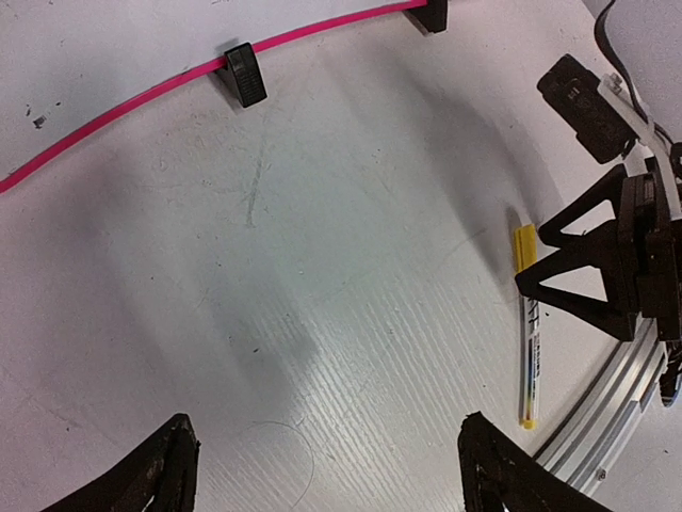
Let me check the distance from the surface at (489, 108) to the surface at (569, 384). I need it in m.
Somewhere around 0.222 m.
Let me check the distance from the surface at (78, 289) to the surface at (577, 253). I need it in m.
Somewhere around 0.247 m.
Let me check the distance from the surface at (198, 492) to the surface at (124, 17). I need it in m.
Somewhere around 0.219 m.
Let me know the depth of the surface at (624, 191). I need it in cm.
Estimated at 15.1 cm.
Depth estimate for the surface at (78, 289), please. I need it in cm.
14.4 cm, roughly.
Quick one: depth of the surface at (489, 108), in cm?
That's 24.1 cm.
